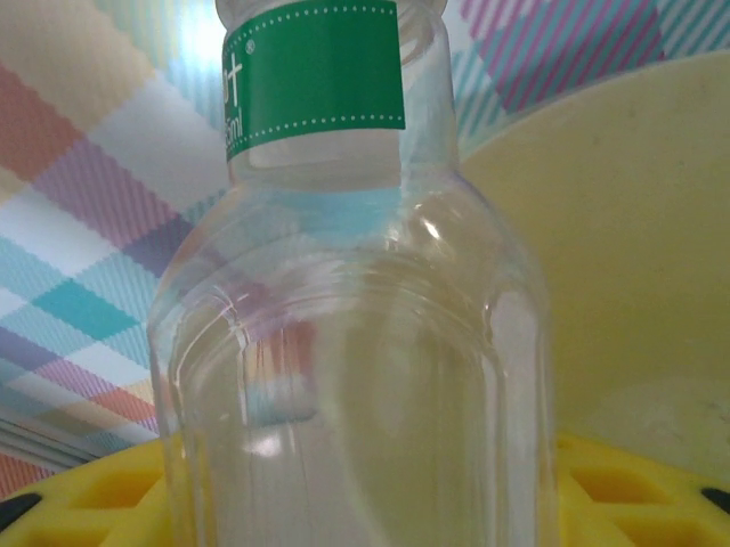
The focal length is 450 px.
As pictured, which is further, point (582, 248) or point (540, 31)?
point (582, 248)

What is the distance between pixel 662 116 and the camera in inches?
8.58

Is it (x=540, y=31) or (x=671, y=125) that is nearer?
(x=671, y=125)

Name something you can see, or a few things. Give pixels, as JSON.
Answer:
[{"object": "green-labelled bottle", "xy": [342, 343]}]

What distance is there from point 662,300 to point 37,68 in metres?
0.43

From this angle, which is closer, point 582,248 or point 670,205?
point 670,205

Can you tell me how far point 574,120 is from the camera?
0.767ft

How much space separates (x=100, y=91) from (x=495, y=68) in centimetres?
25.4

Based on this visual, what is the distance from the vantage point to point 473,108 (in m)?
0.28

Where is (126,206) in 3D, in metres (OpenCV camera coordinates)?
(-0.195, -0.057, 0.372)

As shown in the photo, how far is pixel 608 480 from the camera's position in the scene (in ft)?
0.23

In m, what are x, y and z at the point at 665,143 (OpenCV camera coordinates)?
(0.155, -0.067, 0.224)

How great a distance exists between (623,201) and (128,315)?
482 millimetres

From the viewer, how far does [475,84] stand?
10.66 inches

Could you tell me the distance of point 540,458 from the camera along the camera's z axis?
73mm

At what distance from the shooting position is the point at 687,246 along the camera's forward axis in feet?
0.84

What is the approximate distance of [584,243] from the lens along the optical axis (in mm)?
276
